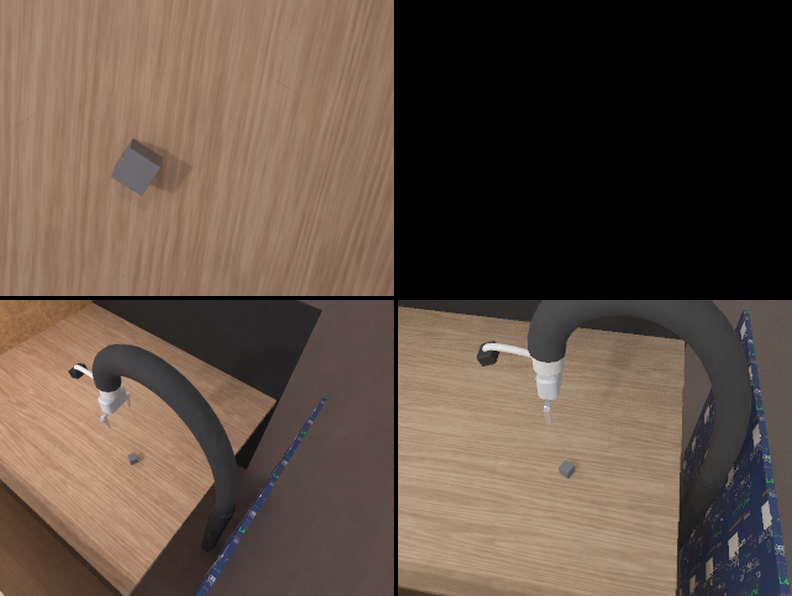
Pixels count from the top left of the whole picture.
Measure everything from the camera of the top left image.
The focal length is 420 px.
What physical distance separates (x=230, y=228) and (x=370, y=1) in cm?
24.9

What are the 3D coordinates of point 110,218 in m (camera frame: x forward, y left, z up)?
(0.431, 0.089, -0.073)

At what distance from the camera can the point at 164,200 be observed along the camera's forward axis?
429mm

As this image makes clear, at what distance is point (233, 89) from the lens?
0.40 metres

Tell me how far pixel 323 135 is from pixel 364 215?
99mm

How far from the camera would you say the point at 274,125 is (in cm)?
41.5

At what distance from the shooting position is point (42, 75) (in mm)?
385

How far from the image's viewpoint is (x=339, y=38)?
1.297ft

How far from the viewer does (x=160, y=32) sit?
1.253 ft

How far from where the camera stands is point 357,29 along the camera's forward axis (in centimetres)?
39.4

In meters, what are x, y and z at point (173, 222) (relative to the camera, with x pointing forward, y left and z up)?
(0.437, 0.025, -0.077)

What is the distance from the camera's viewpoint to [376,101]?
1.361 feet
